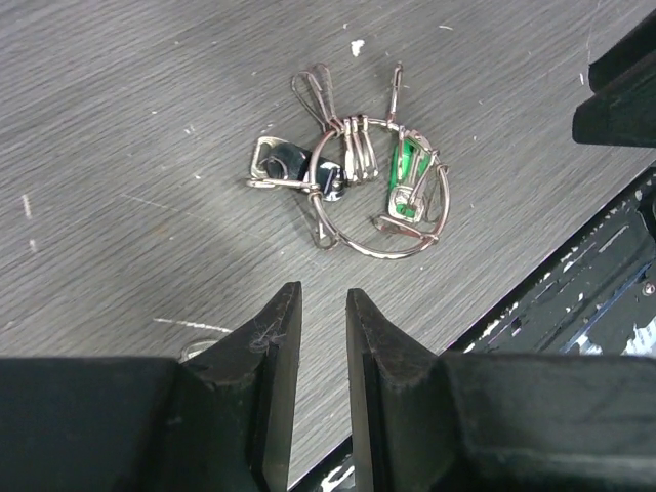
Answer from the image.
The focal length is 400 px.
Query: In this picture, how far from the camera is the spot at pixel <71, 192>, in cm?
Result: Somewhere near 18.0cm.
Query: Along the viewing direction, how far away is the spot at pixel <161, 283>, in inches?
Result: Its depth is about 7.7in.
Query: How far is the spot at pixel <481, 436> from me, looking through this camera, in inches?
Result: 1.2in.
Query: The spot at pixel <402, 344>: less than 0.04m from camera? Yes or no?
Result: No.
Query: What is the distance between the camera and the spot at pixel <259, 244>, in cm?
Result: 21.4cm, roughly.
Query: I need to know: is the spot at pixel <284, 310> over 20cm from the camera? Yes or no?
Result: No.
